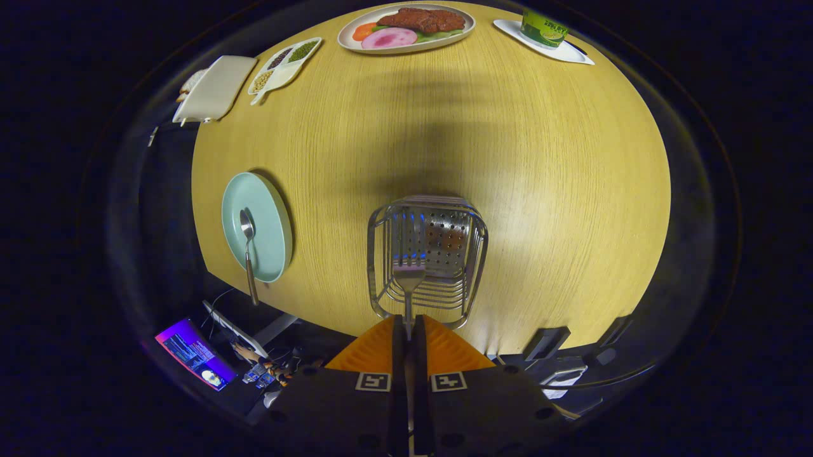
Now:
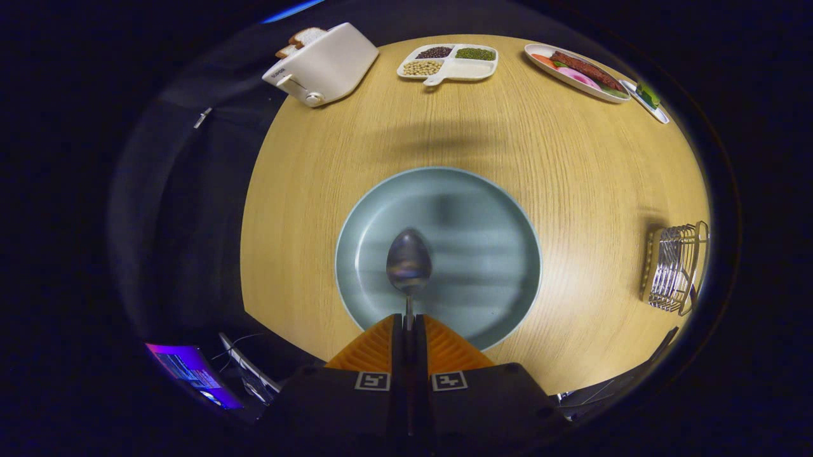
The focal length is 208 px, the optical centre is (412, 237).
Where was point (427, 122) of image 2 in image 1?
[255, 132]
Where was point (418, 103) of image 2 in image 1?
[253, 116]
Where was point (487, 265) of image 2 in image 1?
[275, 225]
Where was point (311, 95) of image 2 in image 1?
[205, 120]
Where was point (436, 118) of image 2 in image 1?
[258, 127]
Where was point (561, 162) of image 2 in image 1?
[316, 143]
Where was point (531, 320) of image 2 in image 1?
[308, 261]
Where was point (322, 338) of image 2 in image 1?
[239, 276]
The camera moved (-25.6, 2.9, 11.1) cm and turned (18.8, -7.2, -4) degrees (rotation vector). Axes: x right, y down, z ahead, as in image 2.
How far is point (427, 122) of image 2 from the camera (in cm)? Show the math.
Match in image 1: (255, 132)
Lens distortion: too large to triangulate
Estimated depth ≈ 22.9 cm
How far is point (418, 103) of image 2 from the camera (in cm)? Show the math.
Match in image 1: (253, 116)
Lens distortion: too large to triangulate
Estimated depth ≈ 23.6 cm
